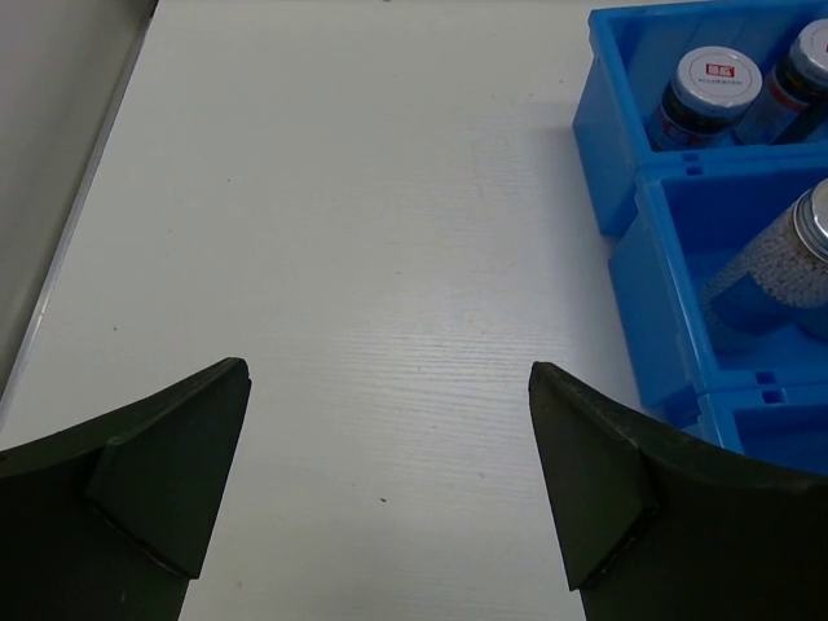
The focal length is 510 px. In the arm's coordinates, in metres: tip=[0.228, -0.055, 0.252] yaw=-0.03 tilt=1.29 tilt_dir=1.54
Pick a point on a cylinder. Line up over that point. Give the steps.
Cylinder: at (789, 265)
Where the gripper would land: (399, 469)
Gap right in the image ≈ 0.231 m
Gap up in the image ≈ 0.100 m
Image right, in the arm's axes = (cos(yaw), sin(yaw)) = (cos(-0.03), sin(-0.03)) = (1.000, -0.030)
Image up, in the arm's axes = (-sin(yaw), cos(yaw)) = (0.030, 1.000)
Move = gap right · image right + gap up · image up = 0.231 · (1.000, -0.030) + 0.100 · (0.030, 1.000) = (0.234, 0.093) m
Target = tip + move = (0.228, -0.055) + (0.234, 0.093) = (0.462, 0.038) m
Length of the move = √(0.234² + 0.093²) = 0.252 m
Lined up already (within 0.02 m)? 0.252 ≥ 0.02, so no
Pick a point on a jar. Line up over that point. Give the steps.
Jar: at (705, 95)
Where the gripper would land: (399, 469)
Gap right in the image ≈ 0.227 m
Gap up in the image ≈ 0.254 m
Image right, in the arm's axes = (cos(yaw), sin(yaw)) = (cos(-0.03), sin(-0.03)) = (1.000, -0.030)
Image up, in the arm's axes = (-sin(yaw), cos(yaw)) = (0.030, 1.000)
Move = gap right · image right + gap up · image up = 0.227 · (1.000, -0.030) + 0.254 · (0.030, 1.000) = (0.235, 0.247) m
Target = tip + move = (0.228, -0.055) + (0.235, 0.247) = (0.463, 0.192) m
Length of the move = √(0.235² + 0.247²) = 0.341 m
Lined up already (within 0.02 m)? 0.341 ≥ 0.02, so no
